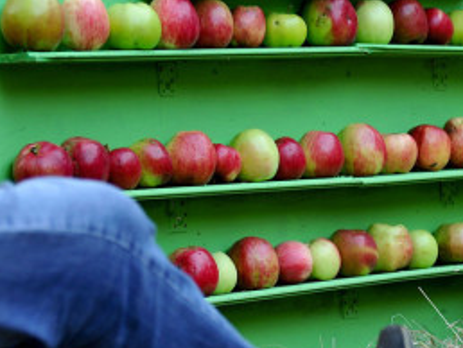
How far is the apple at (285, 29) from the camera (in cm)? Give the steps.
Endpoints: (266, 29), (307, 29)
Physical size: about 12.4 cm
Apparent size = 307 - 266 = 41 px
Focal length: about 1130 px
Depth = focal length * physical size / apparent size = 1130 * 12.4 / 41 = 341.8 cm
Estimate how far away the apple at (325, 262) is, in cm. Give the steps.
Endpoints: (325, 238), (325, 281)
Physical size: about 13.7 cm
Apparent size = 281 - 238 = 43 px
Depth = focal length * physical size / apparent size = 1130 * 13.7 / 43 = 360.0 cm
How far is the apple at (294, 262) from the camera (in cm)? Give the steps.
Endpoints: (293, 240), (293, 284)
Physical size: about 13.6 cm
Apparent size = 284 - 240 = 44 px
Depth = focal length * physical size / apparent size = 1130 * 13.6 / 44 = 349.3 cm
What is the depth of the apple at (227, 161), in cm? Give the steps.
Endpoints: (226, 145), (227, 183)
Physical size: about 11.3 cm
Apparent size = sqrt((227 - 226)^2 + (183 - 145)^2) = 38 px
Depth = focal length * physical size / apparent size = 1130 * 11.3 / 38 = 336.0 cm
